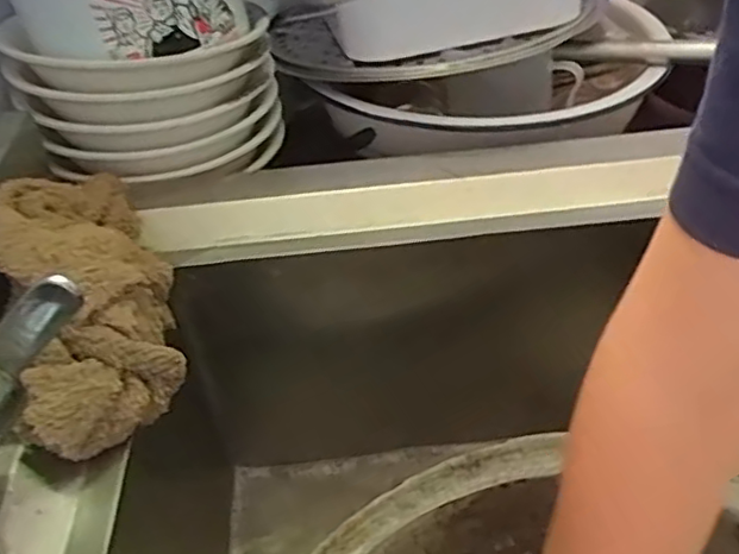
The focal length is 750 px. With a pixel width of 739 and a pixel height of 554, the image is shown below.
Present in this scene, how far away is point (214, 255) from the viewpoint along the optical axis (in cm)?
51.2

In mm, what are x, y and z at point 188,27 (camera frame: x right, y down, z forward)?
(-127, -176, 534)

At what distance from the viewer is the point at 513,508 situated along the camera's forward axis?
504mm

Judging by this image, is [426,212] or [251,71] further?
[251,71]

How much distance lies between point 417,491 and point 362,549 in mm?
53

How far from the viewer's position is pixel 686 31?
68.6 cm

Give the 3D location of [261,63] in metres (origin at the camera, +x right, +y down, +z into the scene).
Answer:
(-0.083, -0.165, 0.583)

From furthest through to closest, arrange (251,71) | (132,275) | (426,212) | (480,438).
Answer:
(480,438) → (251,71) → (426,212) → (132,275)

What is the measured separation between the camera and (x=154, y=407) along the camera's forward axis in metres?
0.395

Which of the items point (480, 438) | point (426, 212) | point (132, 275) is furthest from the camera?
point (480, 438)

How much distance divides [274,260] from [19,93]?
0.228 metres

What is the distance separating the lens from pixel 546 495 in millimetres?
499

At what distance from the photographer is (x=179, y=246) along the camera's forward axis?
521 millimetres

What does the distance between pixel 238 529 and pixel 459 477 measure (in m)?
0.197

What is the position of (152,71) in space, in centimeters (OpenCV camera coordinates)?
(-14.7, -13.9, 51.6)

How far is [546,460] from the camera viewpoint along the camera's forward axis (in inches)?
19.48

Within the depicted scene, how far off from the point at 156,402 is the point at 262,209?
17.7 centimetres

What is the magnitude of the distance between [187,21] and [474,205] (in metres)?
0.239

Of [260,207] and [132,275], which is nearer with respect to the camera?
[132,275]

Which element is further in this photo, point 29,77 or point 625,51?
point 625,51

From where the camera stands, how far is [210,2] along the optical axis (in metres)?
0.538

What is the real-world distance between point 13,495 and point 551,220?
0.360 m

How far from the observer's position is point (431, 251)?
1.663 ft
